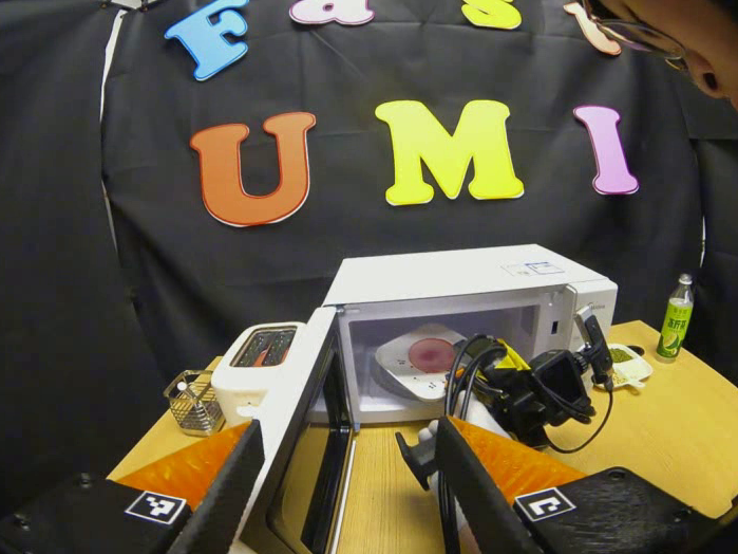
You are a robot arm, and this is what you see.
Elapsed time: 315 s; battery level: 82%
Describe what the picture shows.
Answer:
A white microwave with its door open stands on a wooden table in front of a black curtain with colourful letters, with a toaster, a wire basket and a bottle nearby and gripper fingers in the foreground.
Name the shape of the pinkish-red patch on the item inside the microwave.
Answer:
Round or oval
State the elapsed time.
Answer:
315 s
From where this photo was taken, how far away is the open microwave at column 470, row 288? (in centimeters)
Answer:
40.4
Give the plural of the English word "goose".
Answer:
Geese
